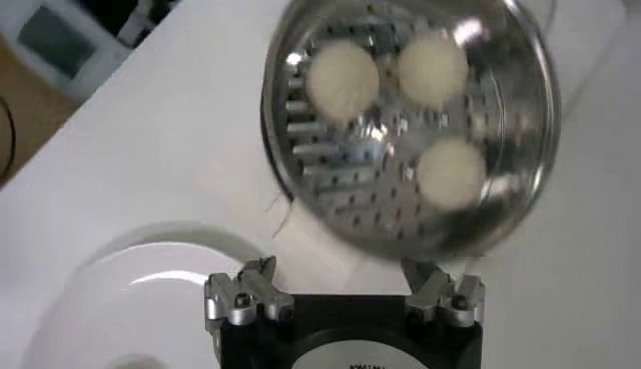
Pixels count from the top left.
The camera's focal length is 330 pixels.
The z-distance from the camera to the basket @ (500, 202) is 36.7 cm.
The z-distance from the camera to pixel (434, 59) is 34.4 cm.
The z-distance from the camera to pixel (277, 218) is 47.8 cm.
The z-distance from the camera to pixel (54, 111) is 95.1 cm.
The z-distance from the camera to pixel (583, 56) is 59.7 cm.
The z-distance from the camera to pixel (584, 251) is 58.8 cm.
